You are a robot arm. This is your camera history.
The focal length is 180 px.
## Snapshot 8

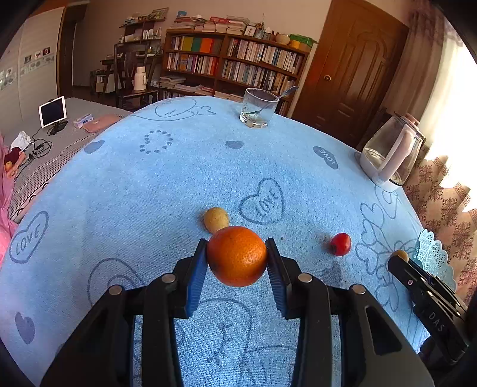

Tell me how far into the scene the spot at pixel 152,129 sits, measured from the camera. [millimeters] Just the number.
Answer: 279
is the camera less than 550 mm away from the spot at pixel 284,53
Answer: No
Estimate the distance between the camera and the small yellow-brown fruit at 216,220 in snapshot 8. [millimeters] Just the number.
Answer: 176
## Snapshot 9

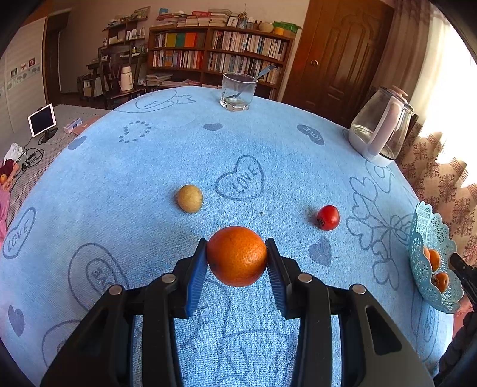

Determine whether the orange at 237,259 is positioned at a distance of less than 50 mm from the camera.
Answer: No
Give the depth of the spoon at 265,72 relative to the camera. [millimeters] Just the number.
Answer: 293
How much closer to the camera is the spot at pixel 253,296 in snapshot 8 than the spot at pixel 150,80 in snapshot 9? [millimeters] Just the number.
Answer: 1597
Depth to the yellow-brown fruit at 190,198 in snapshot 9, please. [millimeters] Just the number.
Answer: 169
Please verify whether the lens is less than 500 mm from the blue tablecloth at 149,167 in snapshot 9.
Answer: Yes
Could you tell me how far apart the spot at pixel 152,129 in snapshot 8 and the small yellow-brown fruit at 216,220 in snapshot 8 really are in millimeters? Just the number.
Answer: 211
